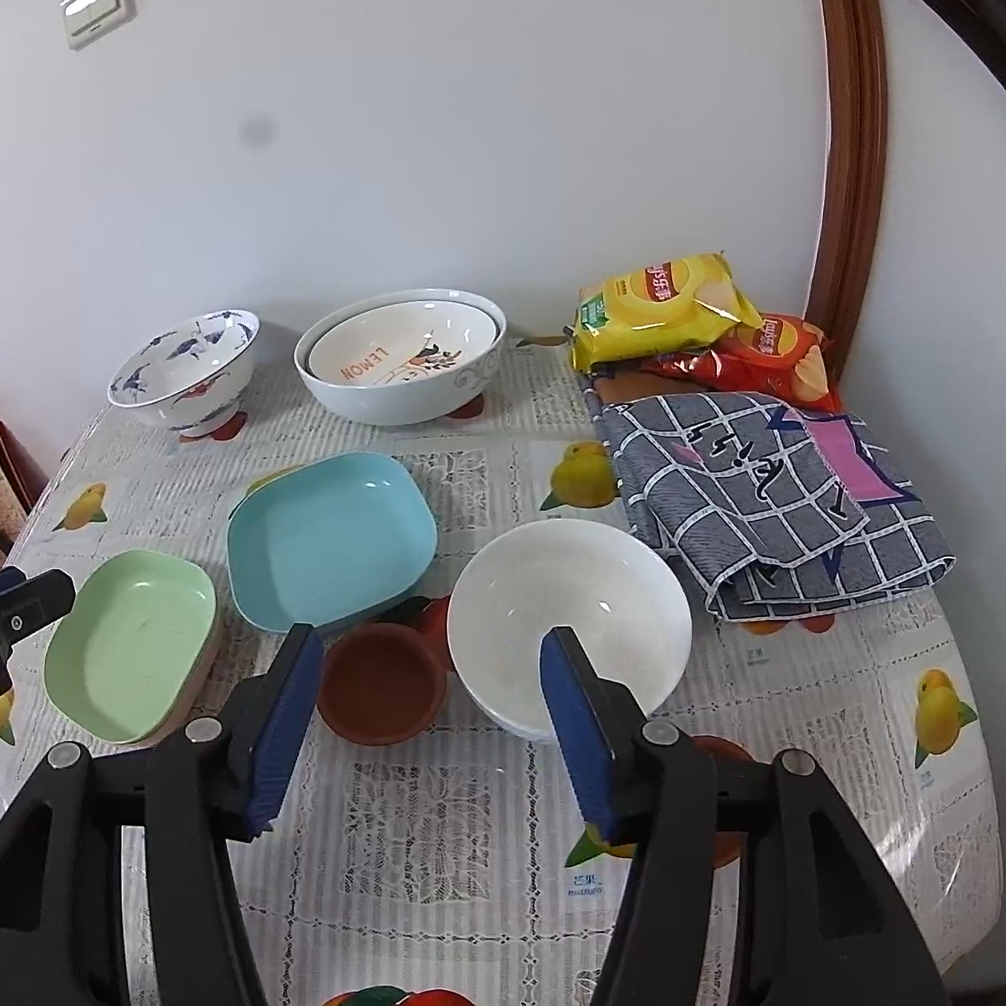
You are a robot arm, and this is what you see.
Reading the photo left to right like a line of English text, do you come to the blue plate near (335, 538) before or after the photo's centre?
a) after
b) before
Answer: b) before
Suppose a fan blew on the blue plate near (335, 538) from the side that faces the centre of the picture. Which way would it get pushed, left or right?
a) left
b) right
Answer: a) left
